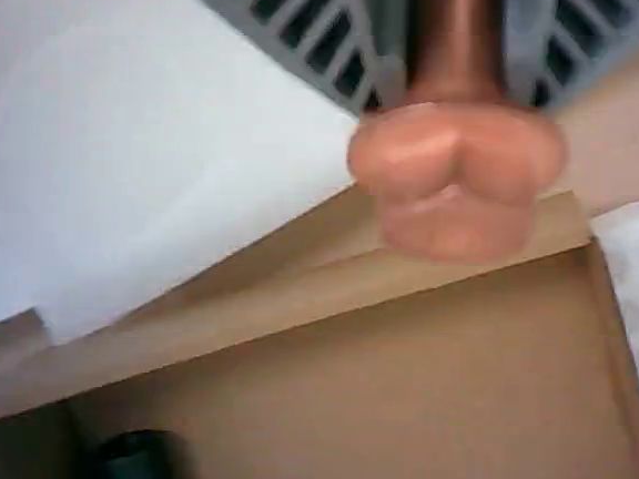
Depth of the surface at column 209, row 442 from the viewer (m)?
In camera coordinates, the surface at column 209, row 442 has a depth of 0.243 meters.
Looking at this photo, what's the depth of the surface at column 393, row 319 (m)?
The surface at column 393, row 319 is at a depth of 0.255 meters.
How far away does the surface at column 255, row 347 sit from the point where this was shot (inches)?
The z-distance from the camera to the surface at column 255, row 347 is 9.8 inches.
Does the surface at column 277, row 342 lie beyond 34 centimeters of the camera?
no
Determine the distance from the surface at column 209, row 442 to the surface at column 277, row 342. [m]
The straight-line distance between the surface at column 209, row 442 and the surface at column 277, row 342 is 0.057 meters.
